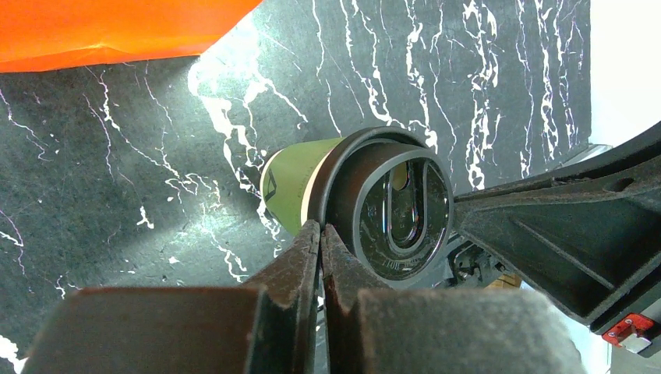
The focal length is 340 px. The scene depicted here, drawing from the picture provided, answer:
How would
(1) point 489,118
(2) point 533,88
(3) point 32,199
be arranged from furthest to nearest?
(2) point 533,88 → (1) point 489,118 → (3) point 32,199

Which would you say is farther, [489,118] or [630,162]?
[489,118]

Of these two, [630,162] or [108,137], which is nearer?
[630,162]

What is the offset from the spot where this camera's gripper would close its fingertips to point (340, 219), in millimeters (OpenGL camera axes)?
(10, 5, -3)

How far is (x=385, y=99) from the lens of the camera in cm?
30.2

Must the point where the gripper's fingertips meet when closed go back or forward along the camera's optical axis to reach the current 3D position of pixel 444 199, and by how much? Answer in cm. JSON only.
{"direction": "forward", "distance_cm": 2.8}

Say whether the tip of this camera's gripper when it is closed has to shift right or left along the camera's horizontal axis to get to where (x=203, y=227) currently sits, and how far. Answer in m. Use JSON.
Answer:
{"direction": "left", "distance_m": 0.083}

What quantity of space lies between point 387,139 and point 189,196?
140 mm

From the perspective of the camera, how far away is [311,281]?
88 millimetres

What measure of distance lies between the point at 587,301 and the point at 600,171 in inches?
2.36

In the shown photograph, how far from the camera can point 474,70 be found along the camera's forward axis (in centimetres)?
35.6

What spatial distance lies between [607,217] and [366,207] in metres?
0.102

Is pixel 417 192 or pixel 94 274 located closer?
pixel 417 192

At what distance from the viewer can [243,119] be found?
0.241m

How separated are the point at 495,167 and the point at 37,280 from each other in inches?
17.01

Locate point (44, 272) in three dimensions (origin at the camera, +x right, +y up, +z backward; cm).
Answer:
(-16.4, -4.8, -19.5)

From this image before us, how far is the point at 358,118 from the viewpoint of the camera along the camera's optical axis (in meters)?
0.291

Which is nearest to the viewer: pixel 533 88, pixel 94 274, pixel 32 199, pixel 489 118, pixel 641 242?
pixel 641 242

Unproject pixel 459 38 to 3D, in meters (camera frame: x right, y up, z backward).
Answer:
(0.136, 0.153, -0.337)

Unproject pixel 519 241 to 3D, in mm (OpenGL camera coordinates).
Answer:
(97, -25, -166)

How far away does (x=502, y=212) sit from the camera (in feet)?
0.543

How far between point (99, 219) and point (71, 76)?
0.275 feet

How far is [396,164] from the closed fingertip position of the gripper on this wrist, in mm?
47

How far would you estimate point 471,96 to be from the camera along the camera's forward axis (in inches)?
14.18

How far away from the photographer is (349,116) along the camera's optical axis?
285 mm

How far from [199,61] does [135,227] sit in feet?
0.379

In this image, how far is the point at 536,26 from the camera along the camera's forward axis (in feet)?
1.311
